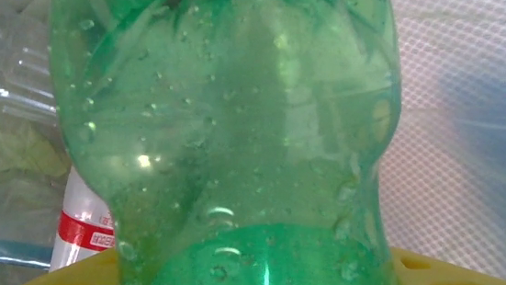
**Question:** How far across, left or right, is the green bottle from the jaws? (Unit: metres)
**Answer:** left 0.008 m

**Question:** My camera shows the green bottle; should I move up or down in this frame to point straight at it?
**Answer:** up

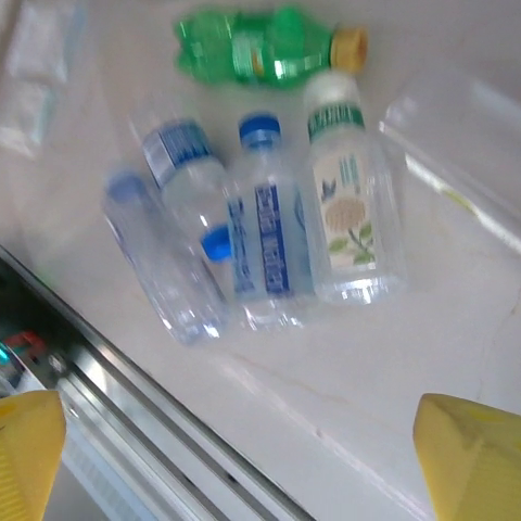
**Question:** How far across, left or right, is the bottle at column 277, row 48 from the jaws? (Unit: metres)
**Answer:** right 0.028 m

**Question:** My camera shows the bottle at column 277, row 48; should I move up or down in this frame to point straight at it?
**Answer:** up

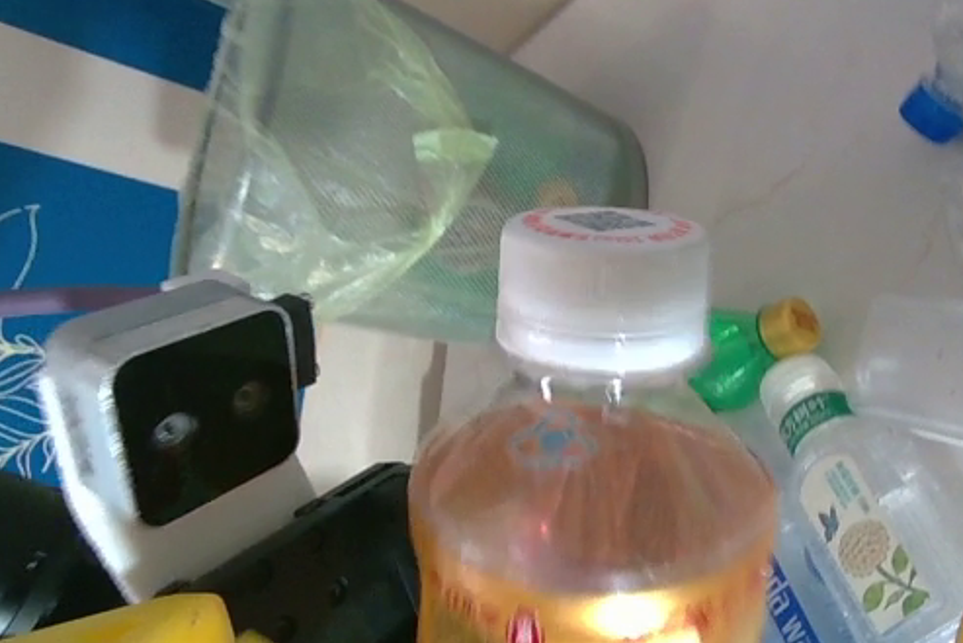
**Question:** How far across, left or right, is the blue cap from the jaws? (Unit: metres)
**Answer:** right 0.160 m

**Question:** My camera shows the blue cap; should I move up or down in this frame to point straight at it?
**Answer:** up

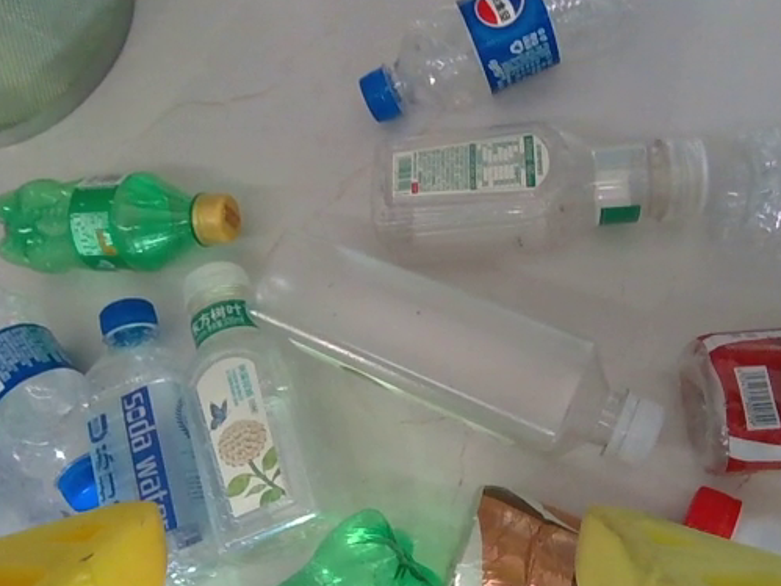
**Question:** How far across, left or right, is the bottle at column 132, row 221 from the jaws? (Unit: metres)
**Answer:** left 0.139 m

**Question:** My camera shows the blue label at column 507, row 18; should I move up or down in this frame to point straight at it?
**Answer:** up

